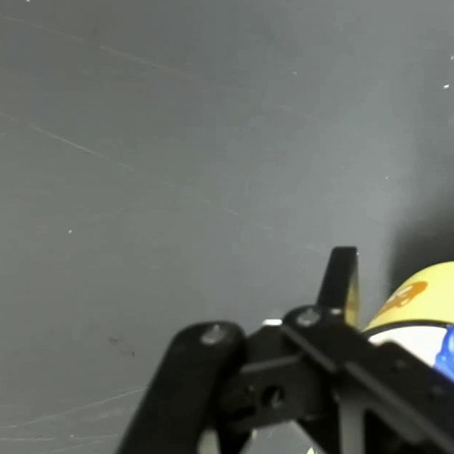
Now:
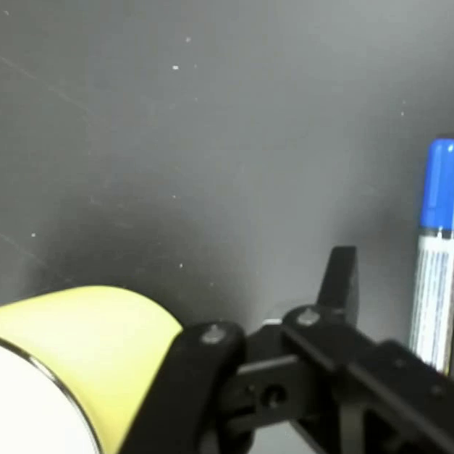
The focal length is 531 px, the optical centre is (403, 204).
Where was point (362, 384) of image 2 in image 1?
on the gripper
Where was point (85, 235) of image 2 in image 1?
[399, 247]
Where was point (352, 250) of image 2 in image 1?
on the gripper
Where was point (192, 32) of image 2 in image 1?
out of view
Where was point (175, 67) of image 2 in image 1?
[446, 87]
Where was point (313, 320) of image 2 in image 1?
on the gripper
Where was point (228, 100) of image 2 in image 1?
out of view
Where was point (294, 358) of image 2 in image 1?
on the gripper
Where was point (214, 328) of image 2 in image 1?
on the gripper
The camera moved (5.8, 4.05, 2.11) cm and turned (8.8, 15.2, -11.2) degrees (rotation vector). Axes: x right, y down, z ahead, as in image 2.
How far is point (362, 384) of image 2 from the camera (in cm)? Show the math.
Match in image 1: it moves with the camera, so can't triangulate
Estimated depth: about 8.8 cm
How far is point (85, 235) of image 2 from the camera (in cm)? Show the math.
Match in image 1: (399, 247)
Lens distortion: small
With the camera's turn undone = (399, 247) rotated by (-8.8, -15.2, 11.2) degrees = (236, 318)
Parallax in x = 236 - 85 = 151 px
Pixels from centre = 236 - 403 = -167 px
Depth = (focal length * move right - pixels from centre * move ahead) / parallax = (531 * 5.8 - (-167) * 2.11) / 151 = (3079.8 - (-352.37)) / 151 = 3432.17 / 151 = 22.7 cm
